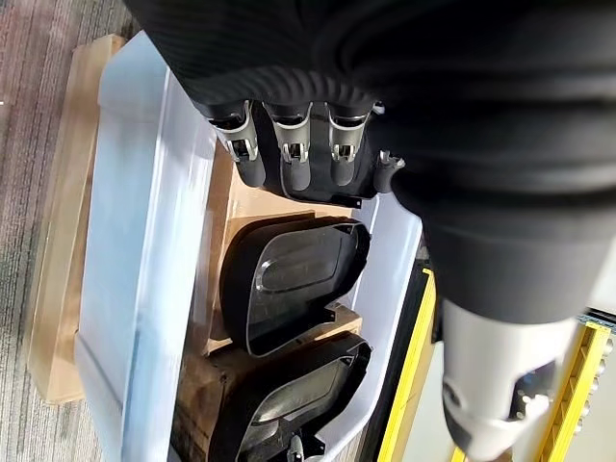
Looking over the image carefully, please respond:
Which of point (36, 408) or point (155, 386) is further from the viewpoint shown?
point (36, 408)

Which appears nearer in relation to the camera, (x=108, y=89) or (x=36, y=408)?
(x=108, y=89)

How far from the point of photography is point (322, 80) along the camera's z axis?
82 millimetres

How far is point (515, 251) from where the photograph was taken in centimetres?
5.1

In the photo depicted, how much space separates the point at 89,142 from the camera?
0.401 metres

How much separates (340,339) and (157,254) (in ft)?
1.041

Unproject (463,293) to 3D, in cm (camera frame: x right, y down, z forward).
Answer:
(3.0, 0.9, 6.1)

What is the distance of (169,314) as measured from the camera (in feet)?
0.657

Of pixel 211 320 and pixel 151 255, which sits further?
pixel 211 320

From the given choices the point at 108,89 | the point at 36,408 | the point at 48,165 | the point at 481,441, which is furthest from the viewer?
the point at 36,408

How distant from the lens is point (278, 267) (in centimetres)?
37.5

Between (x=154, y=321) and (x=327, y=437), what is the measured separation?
1.150 feet

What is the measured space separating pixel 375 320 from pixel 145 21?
0.524 m

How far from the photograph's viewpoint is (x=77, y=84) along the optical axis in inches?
17.07

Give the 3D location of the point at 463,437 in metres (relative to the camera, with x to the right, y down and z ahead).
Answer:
(0.037, 0.046, 0.074)

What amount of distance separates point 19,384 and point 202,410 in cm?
46.6

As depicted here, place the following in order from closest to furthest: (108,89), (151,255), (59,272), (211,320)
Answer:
1. (151,255)
2. (211,320)
3. (108,89)
4. (59,272)

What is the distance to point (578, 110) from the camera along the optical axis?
0.137 ft

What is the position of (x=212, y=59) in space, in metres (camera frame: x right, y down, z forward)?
(-0.026, -0.048, 0.077)

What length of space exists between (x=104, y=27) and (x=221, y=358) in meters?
0.558

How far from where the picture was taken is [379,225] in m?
0.554

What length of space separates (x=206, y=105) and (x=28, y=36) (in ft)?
1.815

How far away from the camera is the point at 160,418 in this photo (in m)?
0.209
